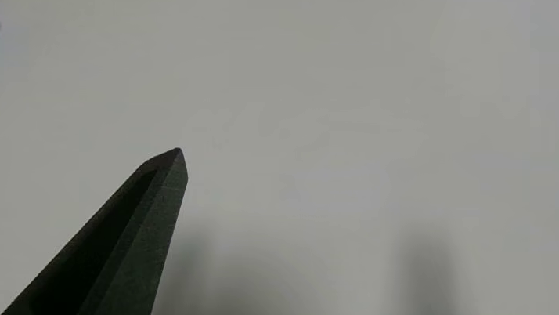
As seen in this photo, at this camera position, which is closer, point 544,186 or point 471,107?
point 544,186

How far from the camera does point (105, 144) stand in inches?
10.17

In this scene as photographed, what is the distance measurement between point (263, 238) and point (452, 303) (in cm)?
8.4

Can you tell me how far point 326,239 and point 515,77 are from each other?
14.8 centimetres

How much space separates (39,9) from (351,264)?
9.62 inches

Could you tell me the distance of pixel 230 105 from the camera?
27.0 centimetres

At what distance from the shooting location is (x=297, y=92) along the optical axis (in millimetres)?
274

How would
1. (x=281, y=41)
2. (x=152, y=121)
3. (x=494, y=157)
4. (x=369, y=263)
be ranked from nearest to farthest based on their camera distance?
(x=369, y=263) → (x=494, y=157) → (x=152, y=121) → (x=281, y=41)

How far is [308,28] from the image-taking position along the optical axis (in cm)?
30.4

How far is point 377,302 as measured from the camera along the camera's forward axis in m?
0.20

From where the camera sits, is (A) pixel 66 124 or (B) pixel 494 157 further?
(A) pixel 66 124

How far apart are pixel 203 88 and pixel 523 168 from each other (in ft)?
0.56

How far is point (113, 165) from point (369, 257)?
128 millimetres

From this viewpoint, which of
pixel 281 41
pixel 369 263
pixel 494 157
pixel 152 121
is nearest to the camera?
pixel 369 263

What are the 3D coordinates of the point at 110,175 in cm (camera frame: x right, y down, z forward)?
(-7.8, 0.9, 24.6)

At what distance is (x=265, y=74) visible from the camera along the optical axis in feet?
0.93

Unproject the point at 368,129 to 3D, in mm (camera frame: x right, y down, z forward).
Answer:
(46, -14, 256)

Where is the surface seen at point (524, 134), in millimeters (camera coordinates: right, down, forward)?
(126, -12, 250)

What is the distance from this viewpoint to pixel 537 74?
0.904 feet

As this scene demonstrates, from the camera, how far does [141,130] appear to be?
0.26 m

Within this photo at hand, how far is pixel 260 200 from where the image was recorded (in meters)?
0.23

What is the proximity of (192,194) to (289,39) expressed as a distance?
11.4 cm

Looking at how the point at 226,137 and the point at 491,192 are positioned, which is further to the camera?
the point at 226,137
